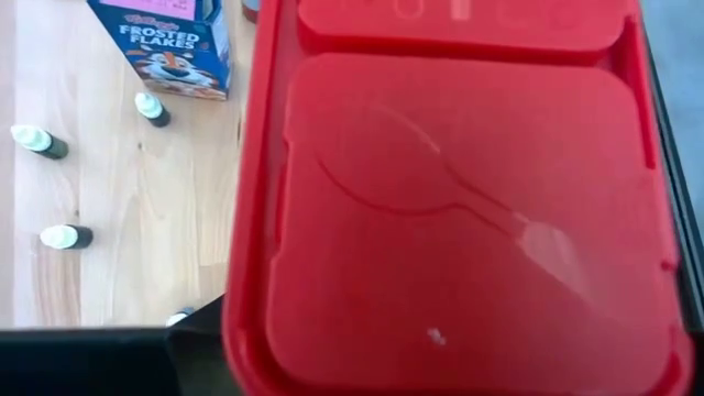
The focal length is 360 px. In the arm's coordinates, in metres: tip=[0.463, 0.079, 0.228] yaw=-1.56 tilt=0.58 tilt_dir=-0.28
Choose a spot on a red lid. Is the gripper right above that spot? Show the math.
Red lid: pixel (453, 265)
Where the gripper would land: (315, 264)
Error right in the picture ≈ -0.006 m (measured in the arm's xy plane; from this camera angle, the point appears right of the landing spot)
Error up in the picture ≈ -0.002 m
Picture right, in the arm's axes = (cos(yaw), sin(yaw)) = (cos(-1.56), sin(-1.56)) = (0.011, -1.000)
Picture up, in the arm's axes = (-sin(yaw), cos(yaw)) = (1.000, 0.011)
Move = error right · picture right + error up · picture up = -0.006 · (0.011, -1.000) + (-0.002) · (1.000, 0.011) = (-0.002, 0.006) m
New position = tip + move = (0.463, 0.079) + (-0.002, 0.006) = (0.461, 0.085) m
Length of the move = √((-0.002)² + 0.006²) = 0.006 m
Lined up (within 0.02 m)? 0.006 < 0.02, so yes
